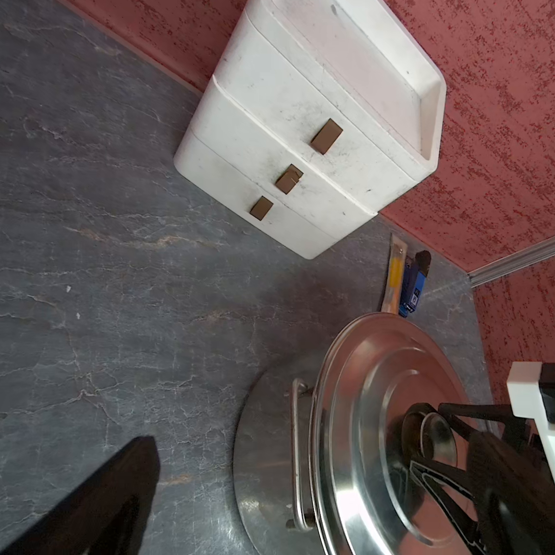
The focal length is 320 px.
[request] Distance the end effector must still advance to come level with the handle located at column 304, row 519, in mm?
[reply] 82
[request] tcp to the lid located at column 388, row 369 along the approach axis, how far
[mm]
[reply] 183
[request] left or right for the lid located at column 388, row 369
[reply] right
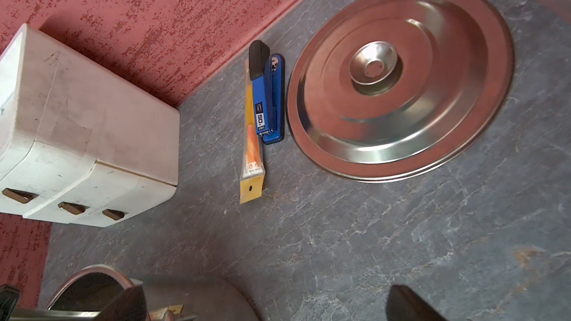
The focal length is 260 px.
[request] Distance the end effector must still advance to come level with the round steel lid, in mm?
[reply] 248
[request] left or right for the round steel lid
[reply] right
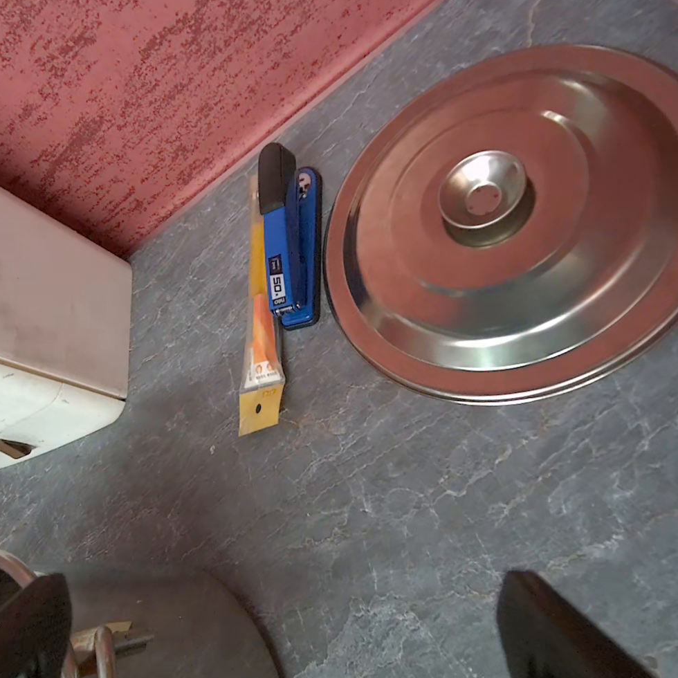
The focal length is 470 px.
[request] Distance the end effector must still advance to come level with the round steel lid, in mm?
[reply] 248
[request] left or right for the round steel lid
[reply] right
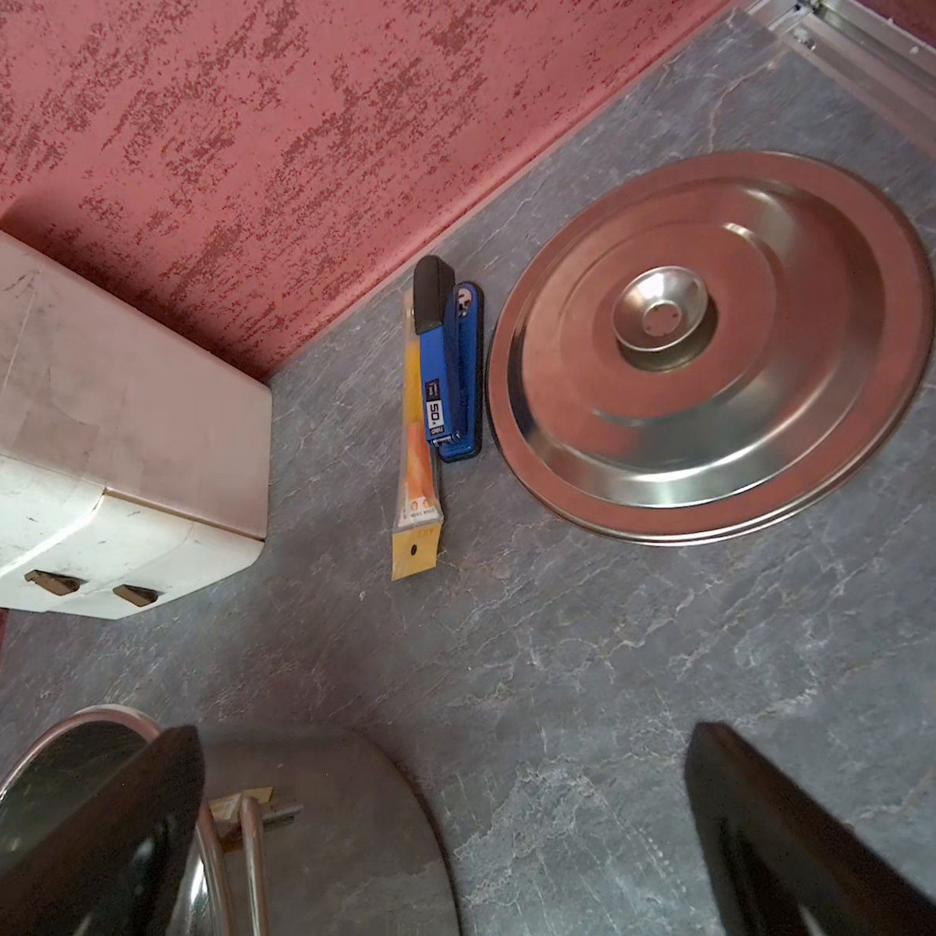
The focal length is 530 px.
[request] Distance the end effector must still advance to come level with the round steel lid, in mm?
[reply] 257
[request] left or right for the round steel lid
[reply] right
